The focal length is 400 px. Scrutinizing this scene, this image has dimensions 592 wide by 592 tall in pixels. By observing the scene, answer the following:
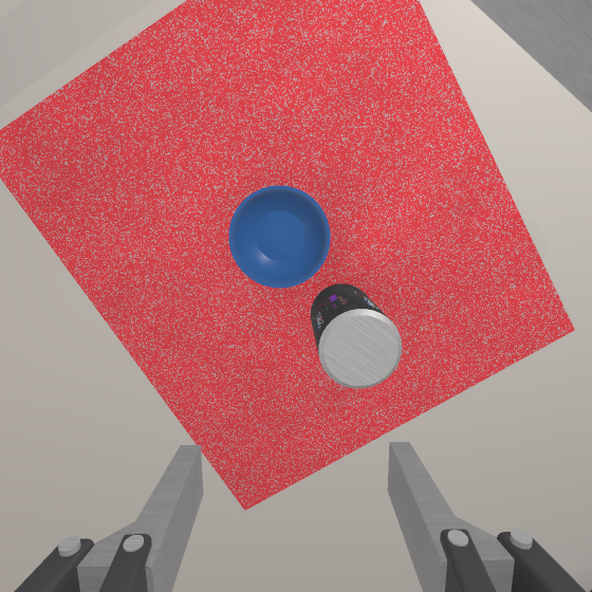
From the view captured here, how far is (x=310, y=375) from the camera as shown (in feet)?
1.447

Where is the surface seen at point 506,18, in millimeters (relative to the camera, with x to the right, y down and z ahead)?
(612, -806, 1148)

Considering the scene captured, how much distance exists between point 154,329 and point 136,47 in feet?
0.903

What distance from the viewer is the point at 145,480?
464 mm

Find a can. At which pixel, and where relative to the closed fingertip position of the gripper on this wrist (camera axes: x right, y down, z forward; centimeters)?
(354, 337), offset (4.5, -2.9, 16.4)

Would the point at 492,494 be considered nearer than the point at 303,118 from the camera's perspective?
No

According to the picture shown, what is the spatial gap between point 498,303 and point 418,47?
27.1 centimetres

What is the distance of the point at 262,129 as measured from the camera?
1.272 feet

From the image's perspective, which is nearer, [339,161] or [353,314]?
[353,314]

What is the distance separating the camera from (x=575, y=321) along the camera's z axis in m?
0.435

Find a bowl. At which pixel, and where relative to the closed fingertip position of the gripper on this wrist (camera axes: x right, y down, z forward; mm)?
(279, 236), offset (-17, -123, 264)

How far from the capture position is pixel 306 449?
46.0cm

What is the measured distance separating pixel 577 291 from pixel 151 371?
0.473 meters

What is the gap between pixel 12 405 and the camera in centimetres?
44.2

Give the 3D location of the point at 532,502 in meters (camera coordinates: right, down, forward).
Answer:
(0.287, 0.251, 0.481)

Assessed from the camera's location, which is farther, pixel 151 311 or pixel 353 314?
pixel 151 311

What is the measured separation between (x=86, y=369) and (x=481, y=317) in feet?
1.434

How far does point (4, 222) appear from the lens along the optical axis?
1.317ft

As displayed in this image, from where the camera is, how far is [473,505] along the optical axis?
480 millimetres
